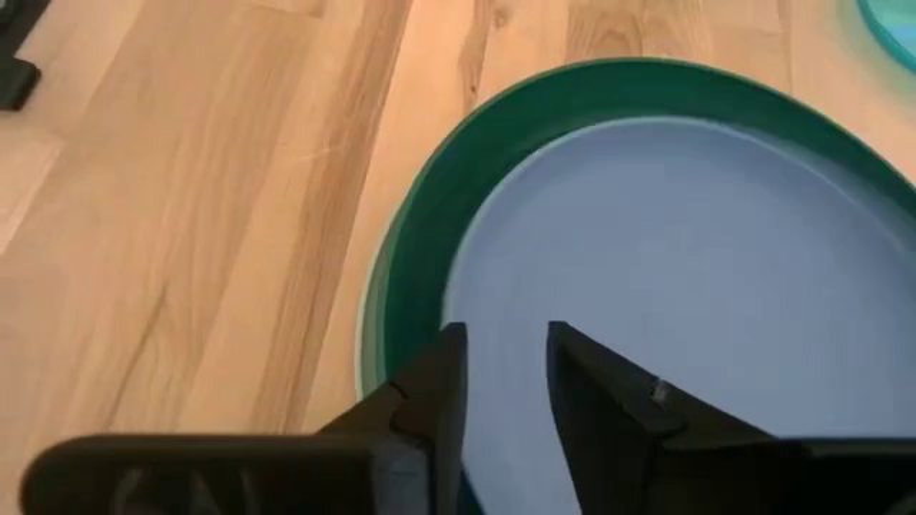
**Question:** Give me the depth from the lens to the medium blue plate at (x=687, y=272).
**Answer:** around 0.211 m

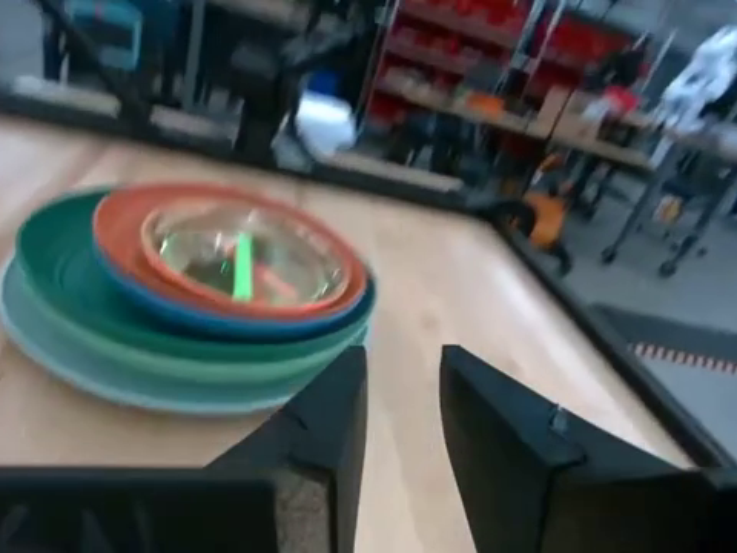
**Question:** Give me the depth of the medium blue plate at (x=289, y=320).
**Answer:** around 0.301 m

